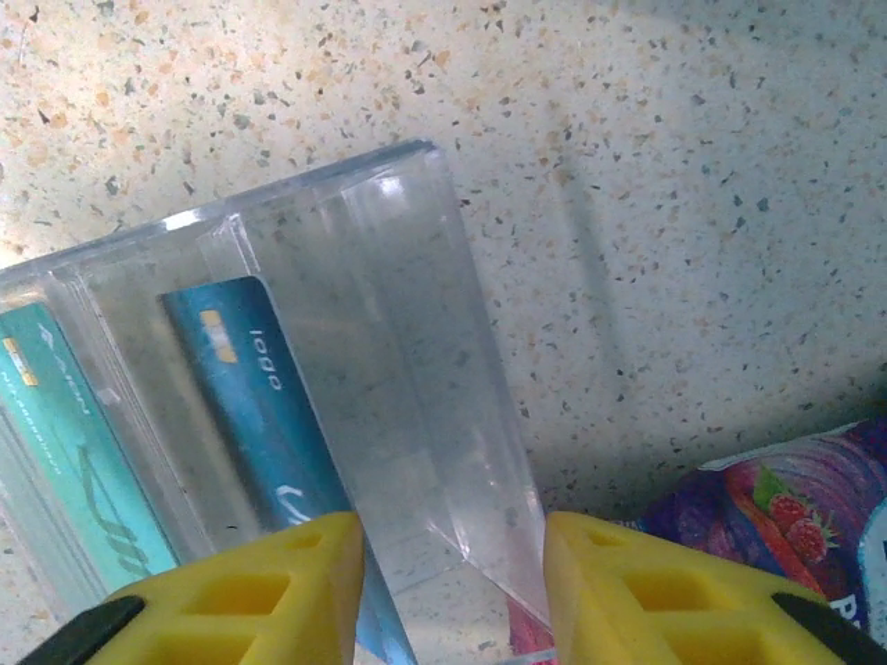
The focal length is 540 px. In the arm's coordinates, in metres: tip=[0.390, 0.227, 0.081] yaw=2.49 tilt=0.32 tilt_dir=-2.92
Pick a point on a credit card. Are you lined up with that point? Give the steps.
Credit card: at (257, 402)
Spot straight below the gripper: (403, 410)
Gap right in the picture ≈ -0.032 m
Gap up in the picture ≈ 0.022 m
Picture right, in the arm's axes = (cos(yaw), sin(yaw)) = (cos(2.49), sin(2.49)) = (-0.795, 0.606)
Picture up, in the arm's axes = (-sin(yaw), cos(yaw)) = (-0.606, -0.795)
Move = gap right · picture right + gap up · picture up = -0.032 · (-0.795, 0.606) + 0.022 · (-0.606, -0.795) = (0.012, -0.037) m
New position = tip + move = (0.390, 0.227) + (0.012, -0.037) = (0.402, 0.190) m
Length of the move = √(0.012² + (-0.037)²) = 0.039 m
Lined up (within 0.02 m)? 0.039 ≥ 0.02, so no
